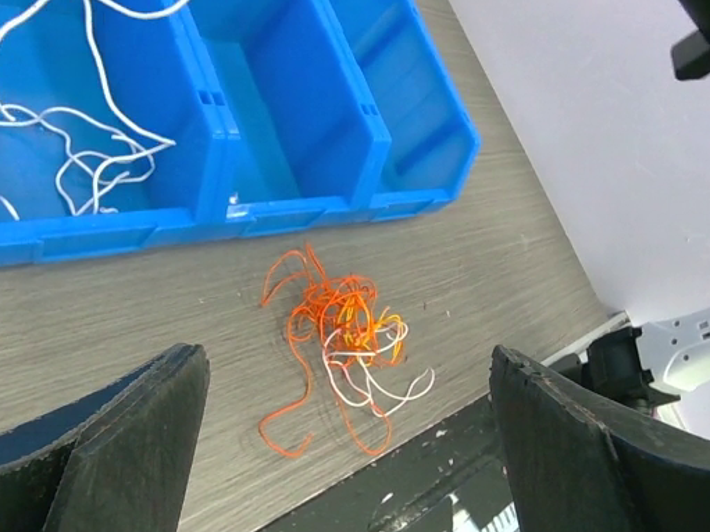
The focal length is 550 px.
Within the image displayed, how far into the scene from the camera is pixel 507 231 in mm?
747

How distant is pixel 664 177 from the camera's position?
0.78 metres

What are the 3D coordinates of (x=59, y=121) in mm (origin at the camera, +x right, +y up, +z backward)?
(-222, 108, -414)

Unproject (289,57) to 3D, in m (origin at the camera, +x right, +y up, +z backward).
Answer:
(-0.061, 0.195, -0.519)

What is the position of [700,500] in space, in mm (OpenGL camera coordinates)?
(38, -26, -58)

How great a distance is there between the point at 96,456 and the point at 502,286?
2.112 feet

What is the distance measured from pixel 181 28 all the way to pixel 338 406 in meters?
0.31

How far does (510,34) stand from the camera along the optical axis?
911 millimetres

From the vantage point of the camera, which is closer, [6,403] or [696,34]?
[696,34]

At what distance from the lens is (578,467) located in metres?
0.09

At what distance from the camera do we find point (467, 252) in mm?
669

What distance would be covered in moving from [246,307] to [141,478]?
35.2cm

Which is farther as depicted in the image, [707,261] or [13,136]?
[707,261]

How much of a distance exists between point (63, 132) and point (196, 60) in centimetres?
12.2

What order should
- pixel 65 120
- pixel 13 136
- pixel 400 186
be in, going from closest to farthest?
pixel 13 136, pixel 65 120, pixel 400 186

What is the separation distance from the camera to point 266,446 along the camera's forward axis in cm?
40.8

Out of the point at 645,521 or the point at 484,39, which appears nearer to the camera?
the point at 645,521

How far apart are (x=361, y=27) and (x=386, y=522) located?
1.685ft

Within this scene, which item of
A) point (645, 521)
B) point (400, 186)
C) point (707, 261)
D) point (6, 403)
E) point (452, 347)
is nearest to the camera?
point (645, 521)

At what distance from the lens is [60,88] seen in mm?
426

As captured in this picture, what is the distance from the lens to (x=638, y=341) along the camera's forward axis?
1.766 ft

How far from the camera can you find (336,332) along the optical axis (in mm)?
475

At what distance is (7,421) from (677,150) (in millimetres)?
833
